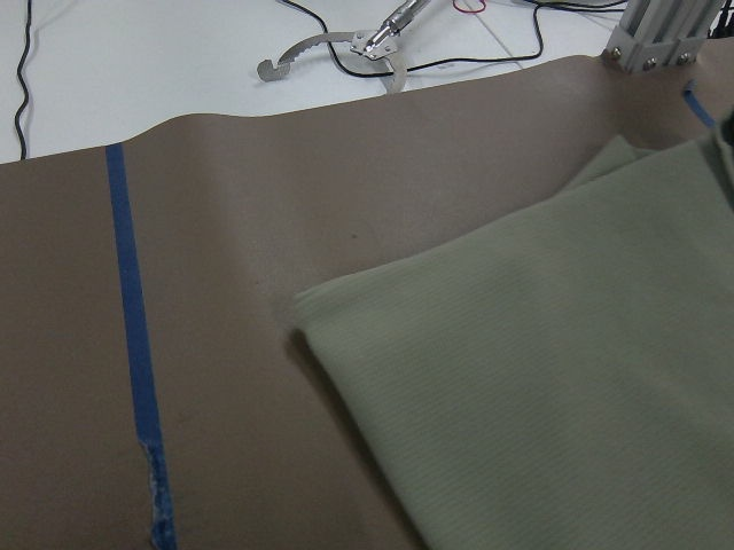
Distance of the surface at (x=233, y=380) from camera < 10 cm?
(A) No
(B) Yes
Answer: A
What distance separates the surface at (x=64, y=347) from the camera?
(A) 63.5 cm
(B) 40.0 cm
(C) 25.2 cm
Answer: C
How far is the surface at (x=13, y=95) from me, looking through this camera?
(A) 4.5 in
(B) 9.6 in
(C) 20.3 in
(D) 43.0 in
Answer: C
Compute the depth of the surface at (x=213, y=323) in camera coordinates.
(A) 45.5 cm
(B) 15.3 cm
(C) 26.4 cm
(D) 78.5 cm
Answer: C
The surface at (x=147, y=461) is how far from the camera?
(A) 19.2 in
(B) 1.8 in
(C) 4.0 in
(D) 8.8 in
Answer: D
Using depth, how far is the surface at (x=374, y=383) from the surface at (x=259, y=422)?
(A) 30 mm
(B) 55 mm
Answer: B
